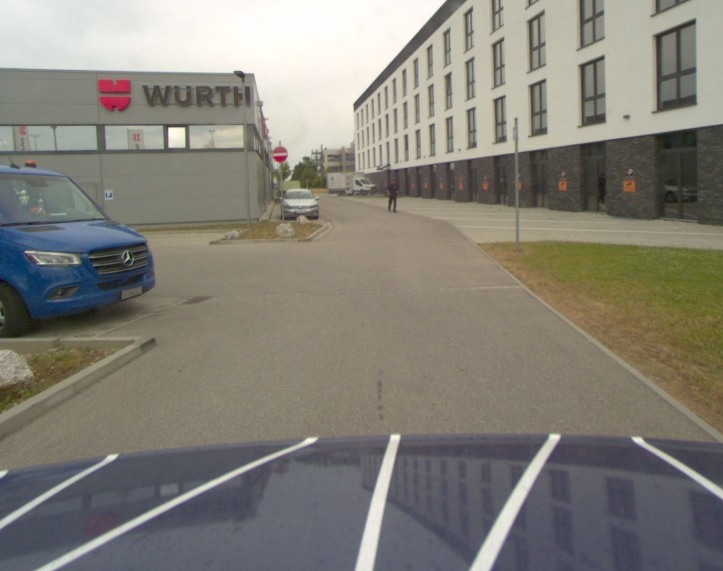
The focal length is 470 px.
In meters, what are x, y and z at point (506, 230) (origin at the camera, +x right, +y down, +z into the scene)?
(4.81, -1.78, 15.07)

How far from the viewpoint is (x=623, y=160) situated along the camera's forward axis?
52.1ft

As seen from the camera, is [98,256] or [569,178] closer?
[98,256]

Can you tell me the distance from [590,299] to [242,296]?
5661 millimetres

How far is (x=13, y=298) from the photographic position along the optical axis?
587 centimetres

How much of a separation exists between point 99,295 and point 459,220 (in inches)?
604

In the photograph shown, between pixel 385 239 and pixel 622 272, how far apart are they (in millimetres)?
7537

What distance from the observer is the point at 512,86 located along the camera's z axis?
2301 centimetres

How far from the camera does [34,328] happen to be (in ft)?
19.6

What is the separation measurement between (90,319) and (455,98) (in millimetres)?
29984

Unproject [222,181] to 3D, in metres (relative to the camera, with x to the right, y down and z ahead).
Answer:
(-5.99, -4.60, 20.74)

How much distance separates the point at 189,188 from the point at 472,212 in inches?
523

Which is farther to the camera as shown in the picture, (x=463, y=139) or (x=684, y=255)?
(x=463, y=139)

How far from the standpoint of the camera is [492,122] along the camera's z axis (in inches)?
1015

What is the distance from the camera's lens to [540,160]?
21973 millimetres

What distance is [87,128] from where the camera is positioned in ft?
64.5

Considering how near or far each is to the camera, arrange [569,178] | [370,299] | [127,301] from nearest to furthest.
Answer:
[127,301] < [370,299] < [569,178]

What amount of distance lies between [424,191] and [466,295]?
34377mm

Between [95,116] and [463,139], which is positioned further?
[463,139]

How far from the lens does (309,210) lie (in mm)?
22514

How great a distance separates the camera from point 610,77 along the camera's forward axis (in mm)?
15791

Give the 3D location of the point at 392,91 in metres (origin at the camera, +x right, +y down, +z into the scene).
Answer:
(3.52, -21.03, 48.69)

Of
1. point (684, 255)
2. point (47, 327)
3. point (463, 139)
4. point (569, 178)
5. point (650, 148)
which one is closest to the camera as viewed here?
point (47, 327)
